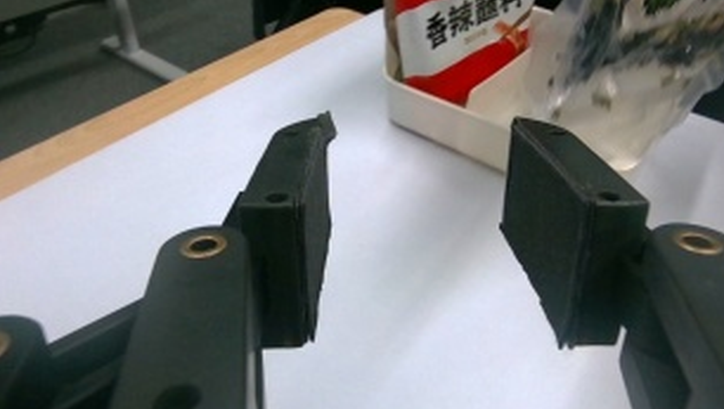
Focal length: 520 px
Q1. Please tell me the depth of the spot at (460, 365) as seen from the camera.
1: 51 cm
2: 86 cm
3: 30 cm
A1. 3

Q2. Camera distance of the spot at (69, 280)?
1: 134 cm
2: 34 cm
3: 67 cm
4: 266 cm
A2. 2

Q3. How far away does the spot at (223, 10) sit from the point where this was shot?
1: 605 cm
2: 220 cm
3: 365 cm
4: 132 cm
A3. 2

